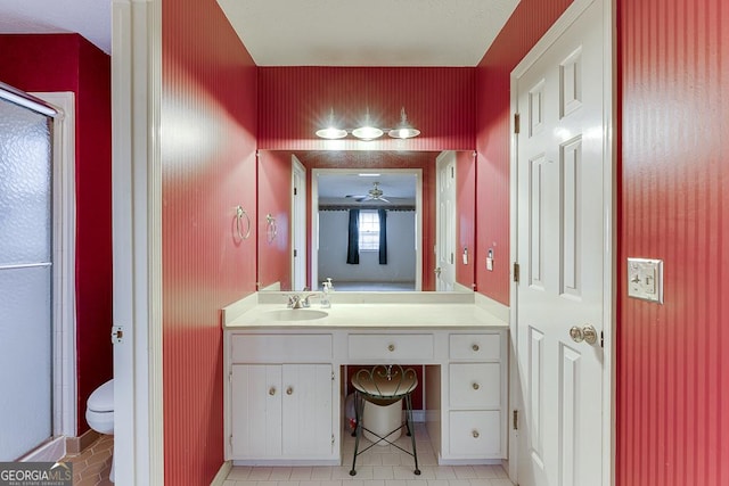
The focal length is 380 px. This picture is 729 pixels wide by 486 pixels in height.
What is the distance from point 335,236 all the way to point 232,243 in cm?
74

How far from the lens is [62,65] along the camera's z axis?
2170 mm

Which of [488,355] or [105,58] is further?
[105,58]

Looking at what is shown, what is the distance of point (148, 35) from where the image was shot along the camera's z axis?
51.3 inches

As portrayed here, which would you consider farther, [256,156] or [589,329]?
[256,156]

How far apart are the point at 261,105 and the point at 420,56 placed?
106 centimetres

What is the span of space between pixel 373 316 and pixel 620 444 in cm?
127

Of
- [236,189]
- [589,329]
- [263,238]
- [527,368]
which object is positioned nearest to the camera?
[589,329]

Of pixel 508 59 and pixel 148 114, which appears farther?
pixel 508 59

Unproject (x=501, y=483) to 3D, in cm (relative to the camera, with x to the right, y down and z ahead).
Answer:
(69, 121, 191)

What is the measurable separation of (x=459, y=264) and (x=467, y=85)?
1174 millimetres

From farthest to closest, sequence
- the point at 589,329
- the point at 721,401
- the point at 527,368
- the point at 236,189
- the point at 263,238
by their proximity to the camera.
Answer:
the point at 263,238
the point at 236,189
the point at 527,368
the point at 589,329
the point at 721,401

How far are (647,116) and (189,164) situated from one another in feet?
5.21

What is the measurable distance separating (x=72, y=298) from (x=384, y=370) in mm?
1855

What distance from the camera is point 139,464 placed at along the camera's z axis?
4.34ft

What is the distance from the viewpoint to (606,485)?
117cm

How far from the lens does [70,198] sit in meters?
2.18

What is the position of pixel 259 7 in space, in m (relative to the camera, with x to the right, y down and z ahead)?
(-0.52, -1.16, 1.86)

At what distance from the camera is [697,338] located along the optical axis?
2.79 feet

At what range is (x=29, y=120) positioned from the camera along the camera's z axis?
2.02 meters

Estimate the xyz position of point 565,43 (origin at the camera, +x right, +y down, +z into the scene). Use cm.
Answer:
(74, -74, 140)

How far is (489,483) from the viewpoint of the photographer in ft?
6.26

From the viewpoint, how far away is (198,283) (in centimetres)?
169
